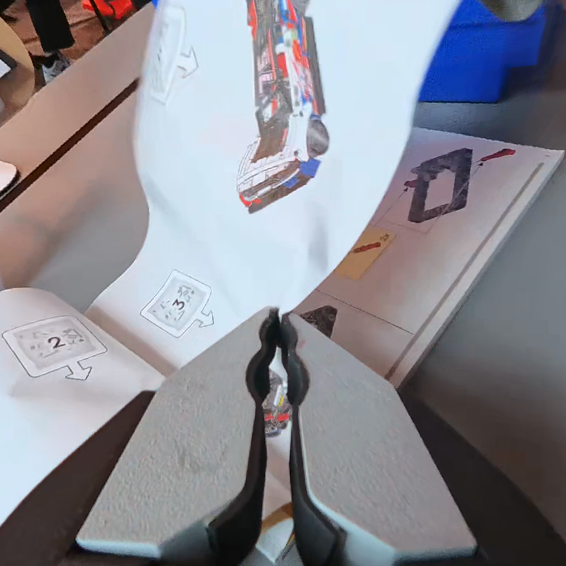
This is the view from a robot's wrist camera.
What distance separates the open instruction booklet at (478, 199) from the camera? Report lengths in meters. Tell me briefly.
The depth of the open instruction booklet at (478, 199) is 0.254 m.
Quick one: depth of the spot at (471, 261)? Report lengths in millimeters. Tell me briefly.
In camera coordinates, the spot at (471, 261) has a depth of 224 mm.
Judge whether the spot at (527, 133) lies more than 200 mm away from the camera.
Yes.
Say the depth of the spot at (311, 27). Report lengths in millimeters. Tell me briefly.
The spot at (311, 27) sits 141 mm from the camera.
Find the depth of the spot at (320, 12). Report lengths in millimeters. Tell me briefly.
The distance from the camera to the spot at (320, 12) is 139 mm.
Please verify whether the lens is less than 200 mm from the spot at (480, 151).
No.
